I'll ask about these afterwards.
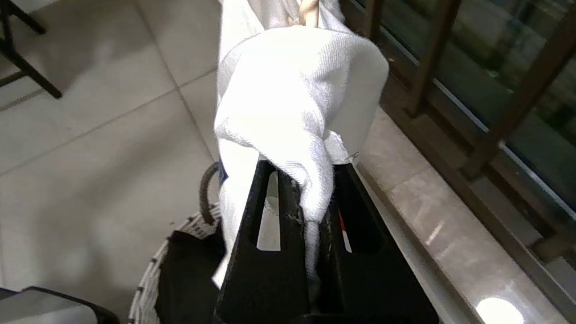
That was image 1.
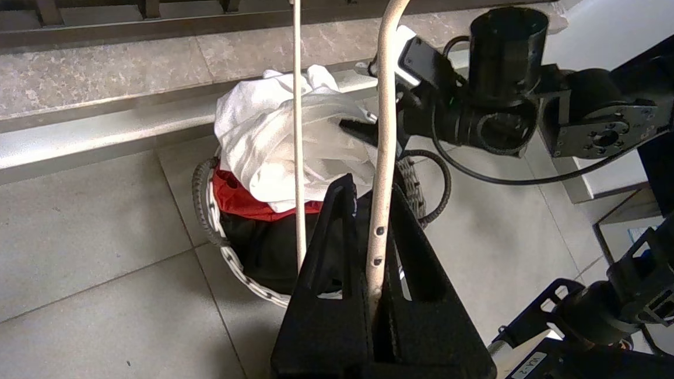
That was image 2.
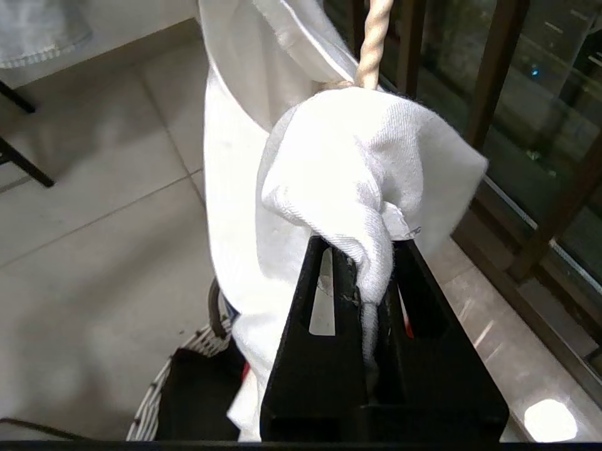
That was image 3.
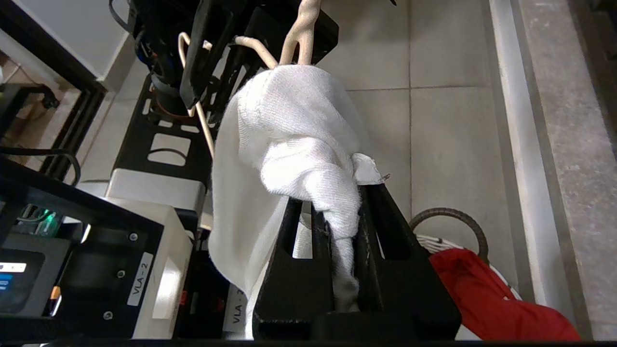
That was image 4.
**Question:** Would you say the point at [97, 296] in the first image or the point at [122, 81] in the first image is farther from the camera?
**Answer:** point at [122, 81] in the first image

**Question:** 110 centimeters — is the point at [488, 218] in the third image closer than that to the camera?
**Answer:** Yep.

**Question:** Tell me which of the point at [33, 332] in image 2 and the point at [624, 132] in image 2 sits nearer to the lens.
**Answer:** point at [624, 132] in image 2

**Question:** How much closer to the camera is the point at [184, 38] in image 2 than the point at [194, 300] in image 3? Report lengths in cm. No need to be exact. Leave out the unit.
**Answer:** 26

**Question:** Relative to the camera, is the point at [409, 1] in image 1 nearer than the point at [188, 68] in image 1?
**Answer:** Yep.

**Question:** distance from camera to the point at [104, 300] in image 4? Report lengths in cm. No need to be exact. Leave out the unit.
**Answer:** 24

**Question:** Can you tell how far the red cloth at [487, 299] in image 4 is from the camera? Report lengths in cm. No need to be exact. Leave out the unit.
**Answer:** 41

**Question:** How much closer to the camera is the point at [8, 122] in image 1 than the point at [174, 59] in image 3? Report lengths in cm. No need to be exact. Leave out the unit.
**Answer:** 20

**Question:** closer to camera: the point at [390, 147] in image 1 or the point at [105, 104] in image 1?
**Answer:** point at [390, 147] in image 1

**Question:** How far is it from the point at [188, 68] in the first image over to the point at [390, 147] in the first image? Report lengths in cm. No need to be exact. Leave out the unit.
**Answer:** 73

